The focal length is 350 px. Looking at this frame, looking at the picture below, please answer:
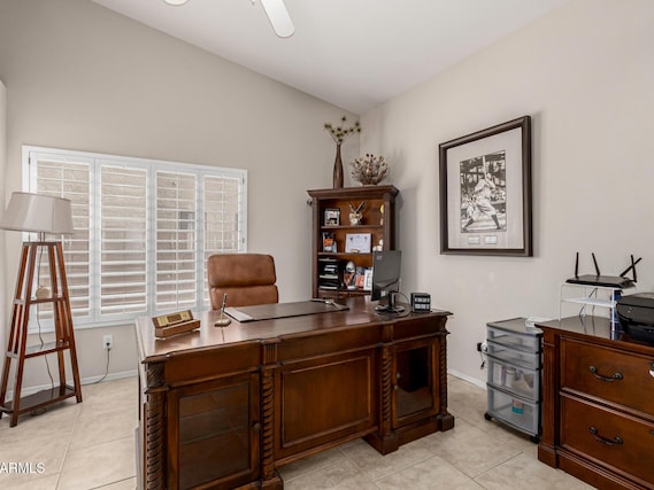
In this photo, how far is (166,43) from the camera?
355 cm

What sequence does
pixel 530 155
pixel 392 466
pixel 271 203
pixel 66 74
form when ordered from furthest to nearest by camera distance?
pixel 271 203
pixel 66 74
pixel 530 155
pixel 392 466

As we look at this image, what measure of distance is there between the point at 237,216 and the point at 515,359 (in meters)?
2.93

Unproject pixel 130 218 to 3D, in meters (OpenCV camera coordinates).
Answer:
(-1.85, -0.25, 3.35)

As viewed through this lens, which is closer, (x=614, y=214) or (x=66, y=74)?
(x=614, y=214)

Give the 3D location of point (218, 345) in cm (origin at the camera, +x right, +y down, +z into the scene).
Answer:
(-49, 46, 160)

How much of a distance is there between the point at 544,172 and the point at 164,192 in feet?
10.9

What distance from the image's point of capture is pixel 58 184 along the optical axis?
308 centimetres

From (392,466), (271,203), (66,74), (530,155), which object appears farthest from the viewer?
(271,203)

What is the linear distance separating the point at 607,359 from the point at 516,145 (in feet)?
5.45

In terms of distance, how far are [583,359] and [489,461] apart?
0.79 meters

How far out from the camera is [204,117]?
3.74 meters

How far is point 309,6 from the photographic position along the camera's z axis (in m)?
2.73

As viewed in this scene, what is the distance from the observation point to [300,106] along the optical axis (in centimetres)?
429

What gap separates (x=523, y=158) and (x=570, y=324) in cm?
127

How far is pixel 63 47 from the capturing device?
310 centimetres

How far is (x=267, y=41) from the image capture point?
3364 millimetres

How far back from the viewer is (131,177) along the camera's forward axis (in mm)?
3371

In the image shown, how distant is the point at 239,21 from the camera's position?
3.12 meters

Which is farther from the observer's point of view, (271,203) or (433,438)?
(271,203)

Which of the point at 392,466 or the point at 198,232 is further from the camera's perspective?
the point at 198,232

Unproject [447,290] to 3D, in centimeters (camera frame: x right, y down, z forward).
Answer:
(116, 44, 341)

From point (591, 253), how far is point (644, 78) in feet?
3.52
